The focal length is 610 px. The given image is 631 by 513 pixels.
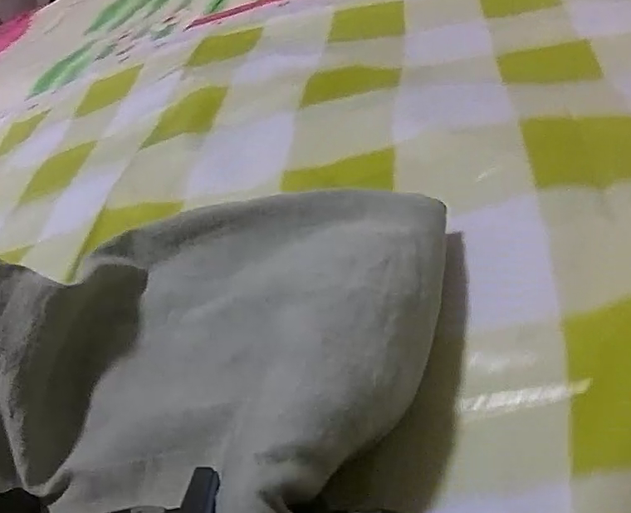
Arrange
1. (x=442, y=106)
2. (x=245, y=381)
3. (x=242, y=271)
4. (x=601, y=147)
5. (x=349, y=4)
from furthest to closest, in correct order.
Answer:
(x=349, y=4), (x=442, y=106), (x=601, y=147), (x=242, y=271), (x=245, y=381)

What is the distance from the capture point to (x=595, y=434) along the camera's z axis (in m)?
0.138

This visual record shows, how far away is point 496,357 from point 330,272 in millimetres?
55

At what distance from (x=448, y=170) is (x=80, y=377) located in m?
0.161

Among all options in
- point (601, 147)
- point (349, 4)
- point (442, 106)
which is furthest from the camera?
point (349, 4)

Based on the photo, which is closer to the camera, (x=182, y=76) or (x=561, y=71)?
(x=561, y=71)

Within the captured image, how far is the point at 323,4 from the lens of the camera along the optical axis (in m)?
0.468

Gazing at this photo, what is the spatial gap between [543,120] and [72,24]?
78.1cm

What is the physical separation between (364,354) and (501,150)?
14.2 centimetres

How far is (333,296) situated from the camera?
0.155 meters

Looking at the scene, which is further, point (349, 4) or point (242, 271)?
point (349, 4)

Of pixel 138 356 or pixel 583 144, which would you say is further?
pixel 583 144

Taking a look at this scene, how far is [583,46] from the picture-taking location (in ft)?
1.016

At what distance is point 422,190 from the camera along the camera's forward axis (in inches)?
9.52

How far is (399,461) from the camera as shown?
156mm

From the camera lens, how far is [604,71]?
0.284 meters

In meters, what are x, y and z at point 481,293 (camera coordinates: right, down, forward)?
(0.053, 0.011, 0.191)

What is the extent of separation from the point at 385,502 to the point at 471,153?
6.05 inches

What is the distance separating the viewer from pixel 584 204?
203mm

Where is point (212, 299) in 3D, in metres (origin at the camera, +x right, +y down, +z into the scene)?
(-0.029, 0.012, 0.174)

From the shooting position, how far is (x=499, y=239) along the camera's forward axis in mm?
206

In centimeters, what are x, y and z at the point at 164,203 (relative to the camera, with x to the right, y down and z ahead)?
(-7.6, -2.8, 30.5)

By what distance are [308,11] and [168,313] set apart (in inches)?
14.19
